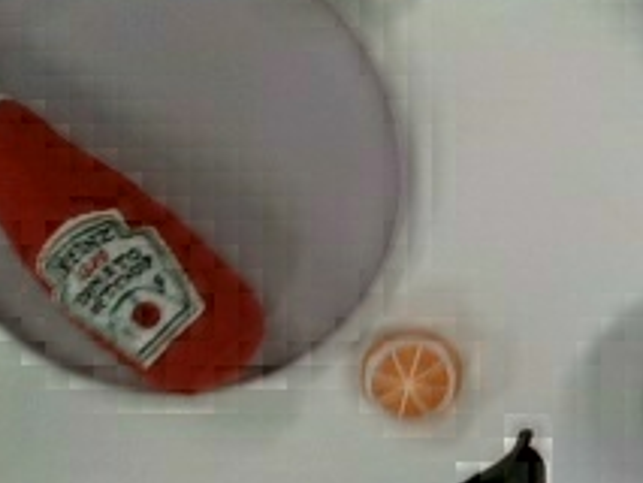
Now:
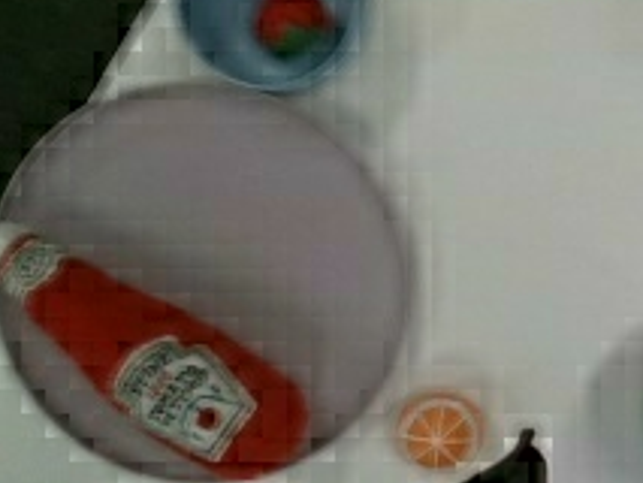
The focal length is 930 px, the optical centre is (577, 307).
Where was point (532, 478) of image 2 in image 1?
on the gripper
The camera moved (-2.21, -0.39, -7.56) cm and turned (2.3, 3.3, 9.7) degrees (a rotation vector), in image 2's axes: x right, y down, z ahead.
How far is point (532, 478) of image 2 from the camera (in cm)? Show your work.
Match in image 1: it moves with the camera, so can't triangulate
Estimated depth: about 14.4 cm
